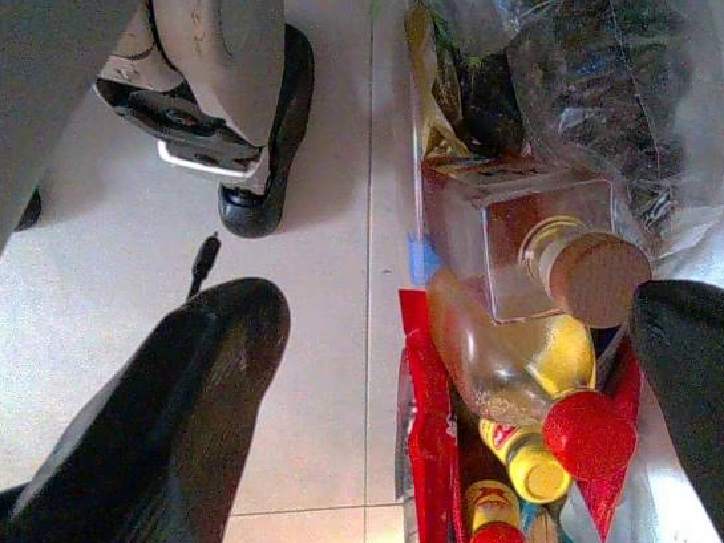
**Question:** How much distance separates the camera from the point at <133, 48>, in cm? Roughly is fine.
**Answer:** 18 centimetres

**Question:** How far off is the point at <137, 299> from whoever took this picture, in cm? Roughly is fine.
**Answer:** 62 centimetres

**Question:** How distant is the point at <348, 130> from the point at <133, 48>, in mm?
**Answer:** 418 millimetres

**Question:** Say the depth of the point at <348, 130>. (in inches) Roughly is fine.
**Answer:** 23 inches

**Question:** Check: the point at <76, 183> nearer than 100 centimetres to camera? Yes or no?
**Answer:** yes

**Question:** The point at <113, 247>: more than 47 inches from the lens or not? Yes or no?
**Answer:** no

